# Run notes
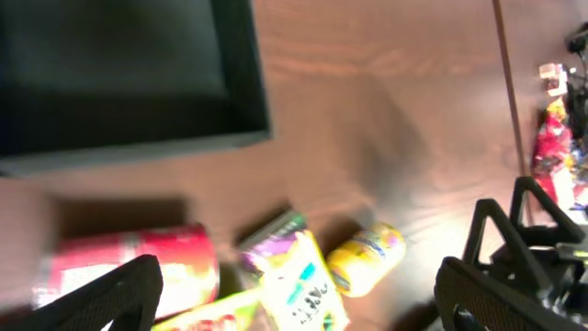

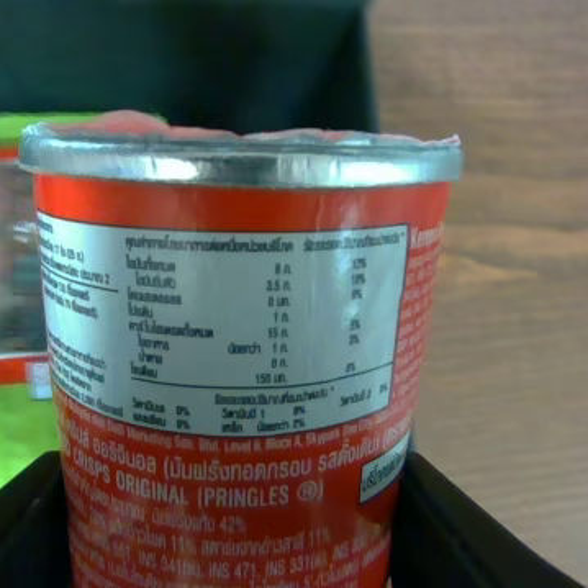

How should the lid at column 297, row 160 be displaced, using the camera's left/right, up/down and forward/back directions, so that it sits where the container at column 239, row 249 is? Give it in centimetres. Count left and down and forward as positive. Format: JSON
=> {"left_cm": 0.6, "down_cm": 1.0, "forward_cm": 0.1}
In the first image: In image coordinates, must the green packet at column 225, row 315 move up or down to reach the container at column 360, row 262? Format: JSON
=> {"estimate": "up"}
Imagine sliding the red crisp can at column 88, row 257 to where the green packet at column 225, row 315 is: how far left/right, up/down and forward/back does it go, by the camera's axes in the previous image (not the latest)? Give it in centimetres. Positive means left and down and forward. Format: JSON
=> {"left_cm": -6.8, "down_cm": 8.2, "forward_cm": 8.8}
